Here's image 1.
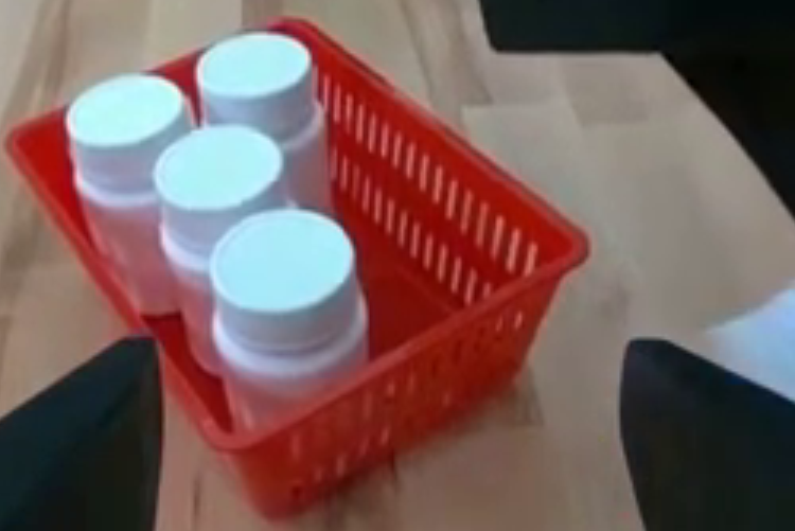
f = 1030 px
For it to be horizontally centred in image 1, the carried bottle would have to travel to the right.
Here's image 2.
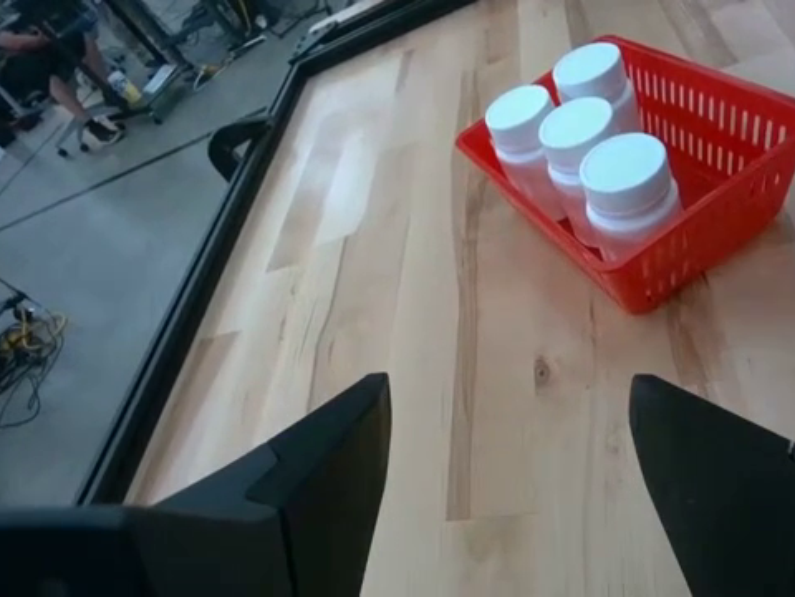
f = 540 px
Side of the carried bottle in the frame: right.
